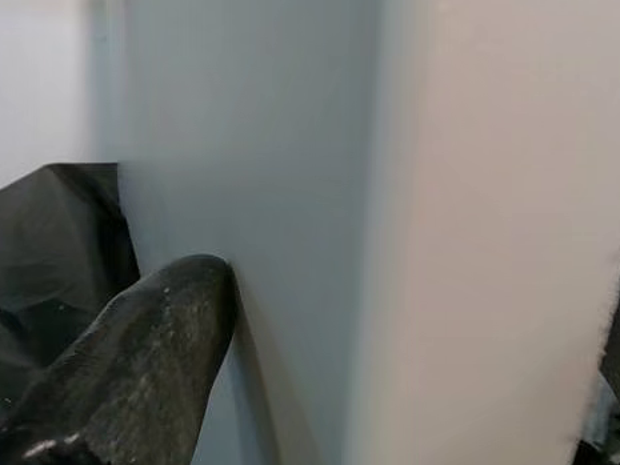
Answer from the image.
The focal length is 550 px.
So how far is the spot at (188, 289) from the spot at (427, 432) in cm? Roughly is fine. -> 4 centimeters
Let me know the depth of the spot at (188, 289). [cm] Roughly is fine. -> 9 centimeters
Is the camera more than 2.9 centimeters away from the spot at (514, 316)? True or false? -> true
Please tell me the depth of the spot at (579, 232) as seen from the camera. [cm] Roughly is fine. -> 6 centimeters
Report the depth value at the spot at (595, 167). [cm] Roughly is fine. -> 6 centimeters
